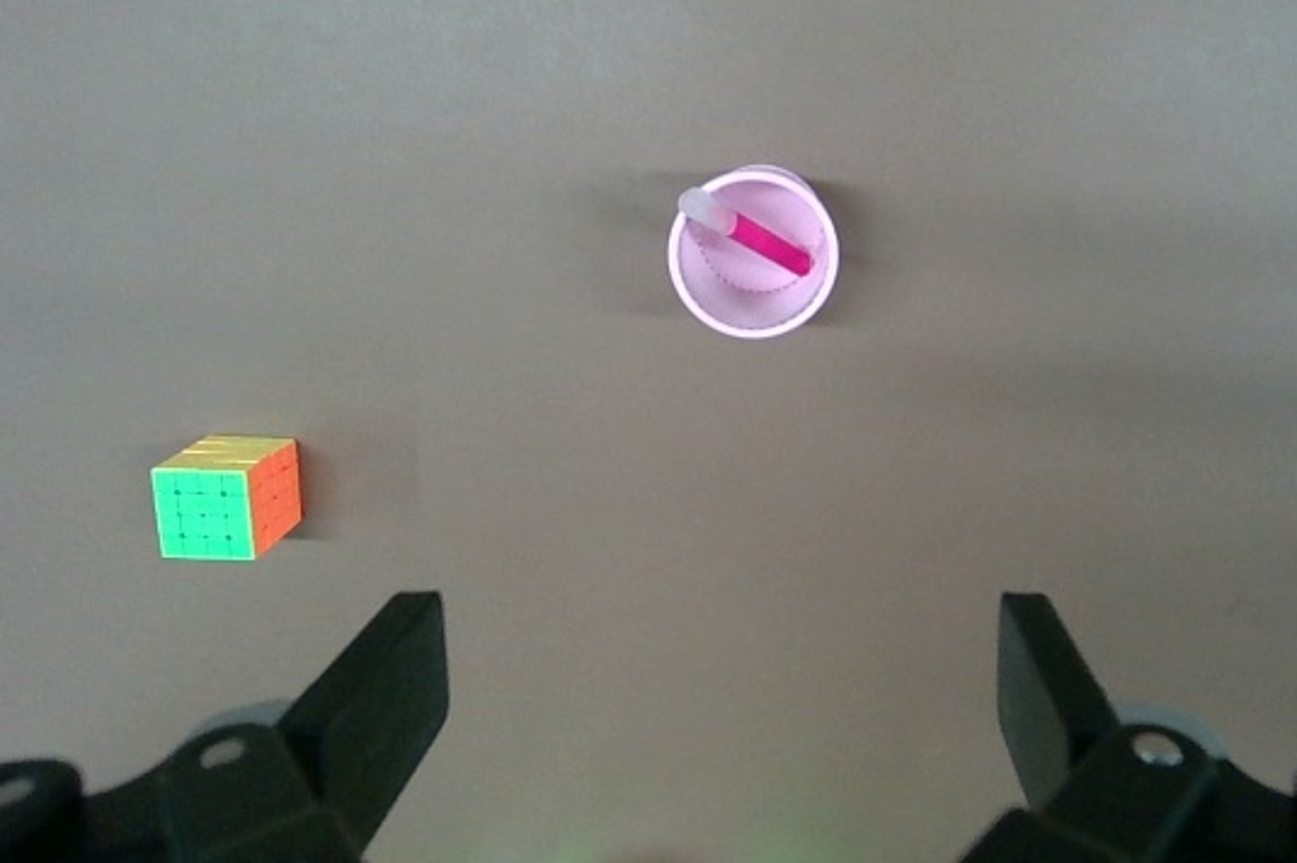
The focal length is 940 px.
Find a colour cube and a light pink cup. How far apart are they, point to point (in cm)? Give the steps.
Colour cube: at (229, 495), depth ≈ 57.2 cm
Light pink cup: at (730, 287), depth ≈ 59.2 cm
Difference in the image plane ≈ 33.3 cm
Depth difference = 59.2 - 57.2 = 2.0 cm
Straight-line distance = √(difference in the image plane² + depth difference²) = √(33.3² + 2.0²) = 33.4 cm
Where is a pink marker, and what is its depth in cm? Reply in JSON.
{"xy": [696, 202], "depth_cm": 48.9}
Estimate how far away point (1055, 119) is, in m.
0.577
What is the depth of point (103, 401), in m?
0.625
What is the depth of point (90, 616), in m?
0.658
